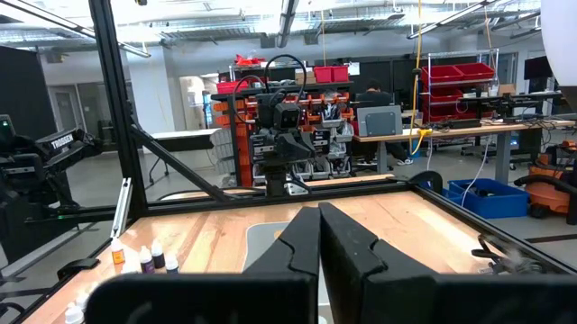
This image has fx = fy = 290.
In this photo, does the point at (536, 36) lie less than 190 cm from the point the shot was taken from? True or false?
false
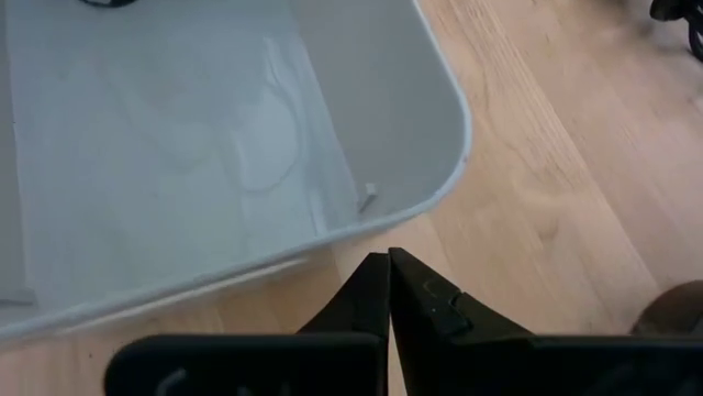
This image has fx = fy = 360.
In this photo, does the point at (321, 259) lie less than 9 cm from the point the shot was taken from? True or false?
false
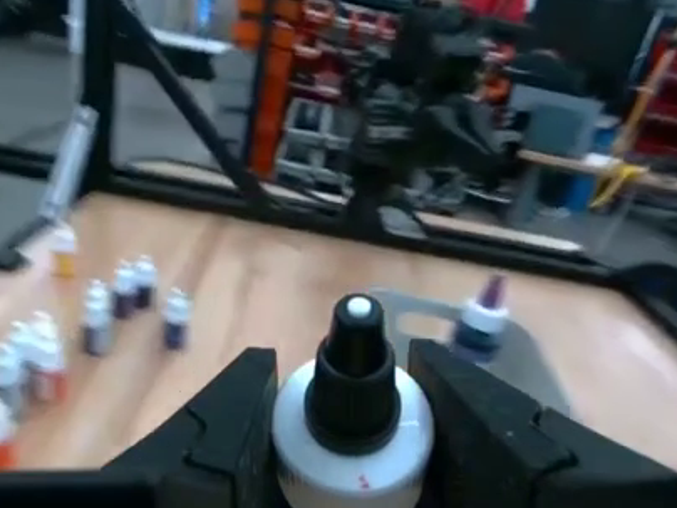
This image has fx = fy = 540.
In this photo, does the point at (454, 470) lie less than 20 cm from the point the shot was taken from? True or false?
true
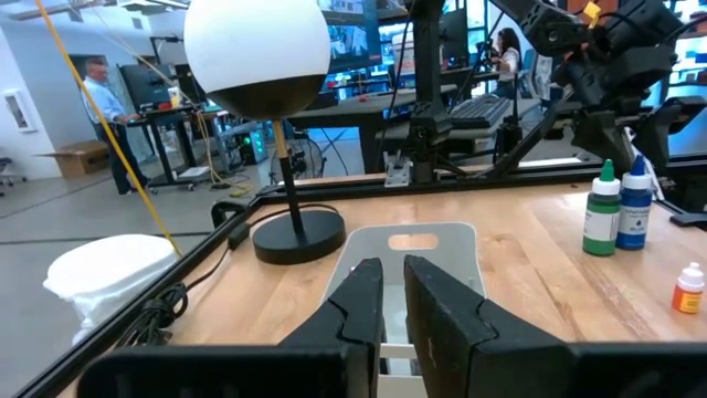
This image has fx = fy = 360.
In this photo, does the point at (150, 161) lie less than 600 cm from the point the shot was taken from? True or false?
true
